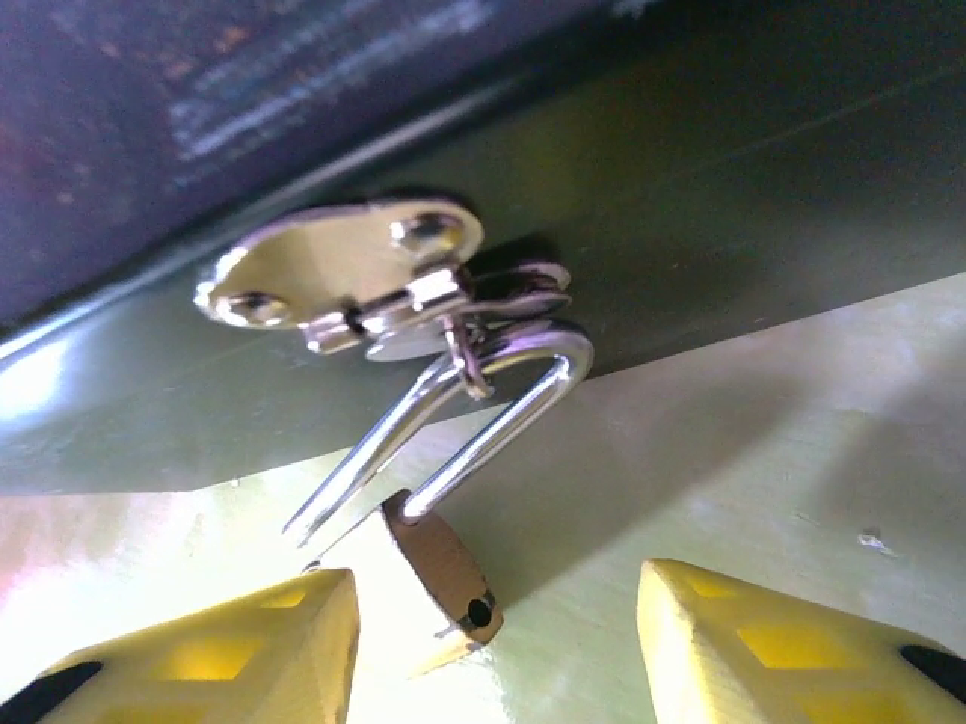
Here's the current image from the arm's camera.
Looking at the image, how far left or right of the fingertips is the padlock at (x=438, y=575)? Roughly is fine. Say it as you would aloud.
One centimetre to the left.
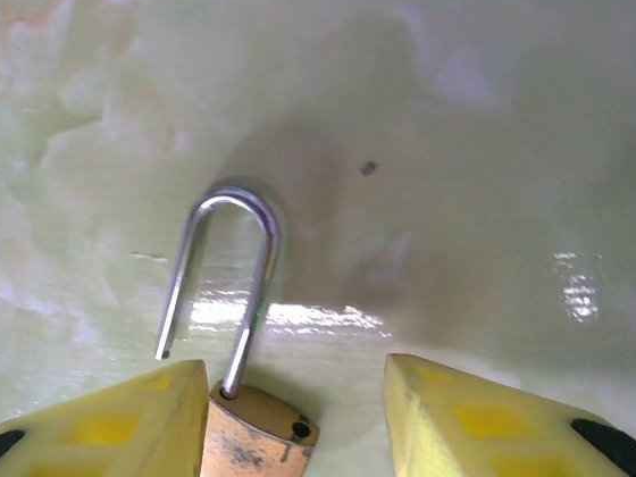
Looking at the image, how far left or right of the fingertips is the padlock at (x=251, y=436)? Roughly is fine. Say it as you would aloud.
One centimetre to the left.
